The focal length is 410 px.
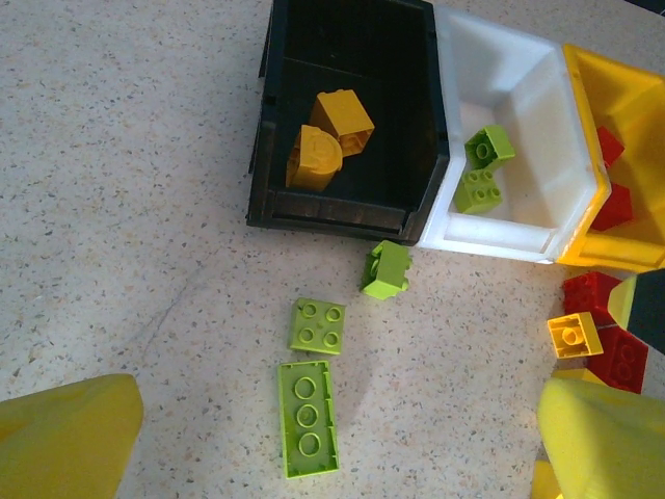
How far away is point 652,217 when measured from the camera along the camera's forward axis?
361 mm

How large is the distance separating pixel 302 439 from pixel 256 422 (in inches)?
1.19

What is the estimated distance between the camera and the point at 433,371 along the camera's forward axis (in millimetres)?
289

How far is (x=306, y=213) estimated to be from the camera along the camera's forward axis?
0.856ft

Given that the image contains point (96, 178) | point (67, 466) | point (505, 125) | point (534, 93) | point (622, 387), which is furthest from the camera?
point (505, 125)

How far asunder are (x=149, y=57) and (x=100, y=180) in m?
0.11

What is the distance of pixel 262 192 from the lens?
0.812 ft

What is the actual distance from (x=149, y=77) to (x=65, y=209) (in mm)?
120

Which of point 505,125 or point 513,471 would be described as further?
point 505,125

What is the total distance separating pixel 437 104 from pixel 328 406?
0.689 ft

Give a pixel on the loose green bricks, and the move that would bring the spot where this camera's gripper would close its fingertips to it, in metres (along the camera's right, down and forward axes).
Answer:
[309, 417], offset (-0.015, 0.068, 0.152)

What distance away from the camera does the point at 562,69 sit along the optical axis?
1.074 ft

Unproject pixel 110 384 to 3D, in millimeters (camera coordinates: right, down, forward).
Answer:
(-46, 28, 83)

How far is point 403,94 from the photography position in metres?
0.32

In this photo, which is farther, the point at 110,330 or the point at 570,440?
the point at 110,330

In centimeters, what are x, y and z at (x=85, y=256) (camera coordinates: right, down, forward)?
(-15.3, 0.5, 24.8)

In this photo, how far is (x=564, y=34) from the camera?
0.49m

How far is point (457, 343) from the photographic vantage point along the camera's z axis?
0.990 feet
